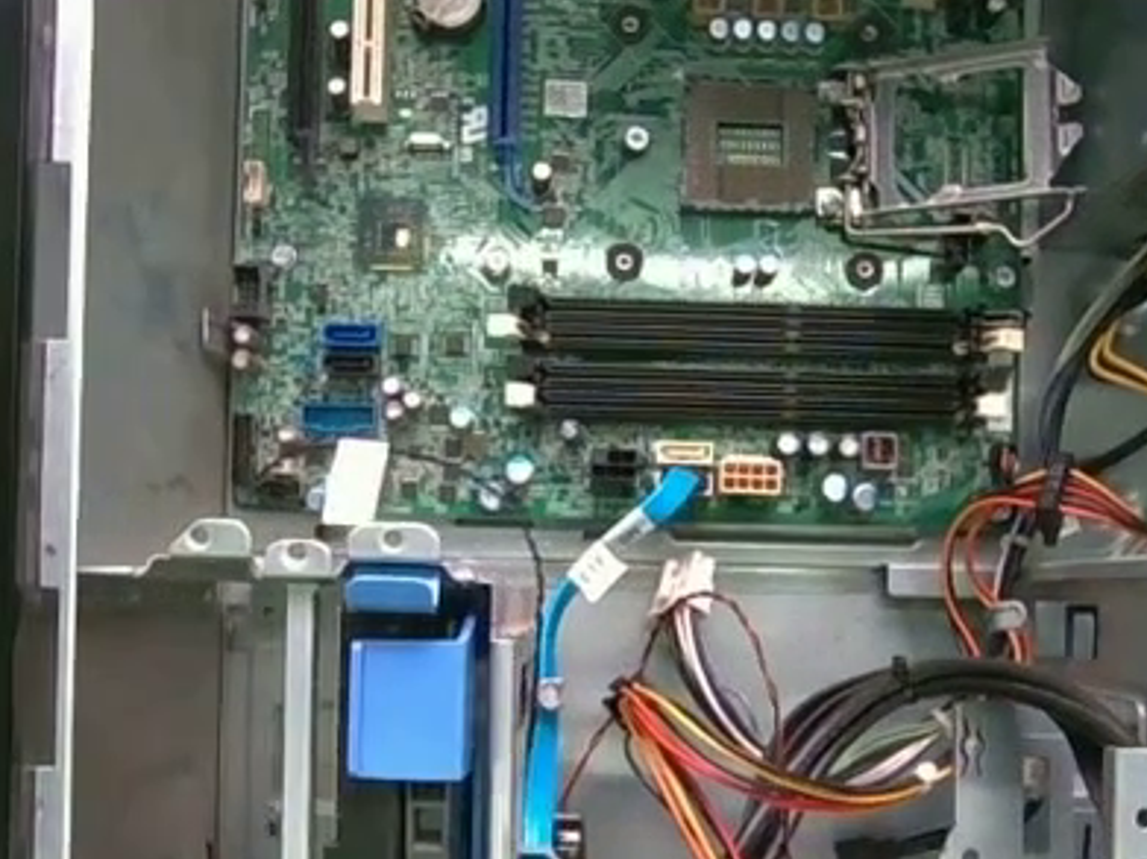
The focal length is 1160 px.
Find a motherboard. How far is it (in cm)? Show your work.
Pixel: (611, 139)
Edges: (241, 177), (1030, 203)
Size in pixels = √((1030 - 241)² + (203 - 177)²) = 789 px
Physical size ≈ 23.7 cm
Depth = focal length × physical size / size in pixels = 1160 × 23.7 / 789 = 34.8 cm
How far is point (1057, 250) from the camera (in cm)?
36.9
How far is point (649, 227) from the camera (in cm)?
35.8
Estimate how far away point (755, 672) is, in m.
0.367
